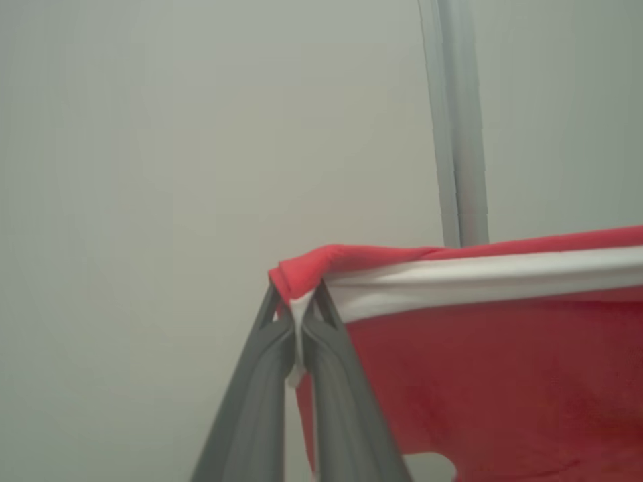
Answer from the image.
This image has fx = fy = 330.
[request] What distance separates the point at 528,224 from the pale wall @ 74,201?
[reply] The segment joining the point at 528,224 and the pale wall @ 74,201 has a length of 589 millimetres.
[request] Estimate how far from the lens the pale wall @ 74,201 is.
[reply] Measured from the camera, the pale wall @ 74,201 is 311 millimetres away.
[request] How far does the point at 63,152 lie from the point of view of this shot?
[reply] By my estimate, the point at 63,152 is 303 millimetres from the camera.
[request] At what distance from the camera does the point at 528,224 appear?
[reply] The z-distance from the camera to the point at 528,224 is 508 millimetres.
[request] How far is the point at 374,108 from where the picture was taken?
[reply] The distance from the camera to the point at 374,108 is 408 millimetres.
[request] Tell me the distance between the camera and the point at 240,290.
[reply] The point at 240,290 sits 382 millimetres from the camera.
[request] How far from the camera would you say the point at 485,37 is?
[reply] The scene depth at the point at 485,37 is 440 millimetres.
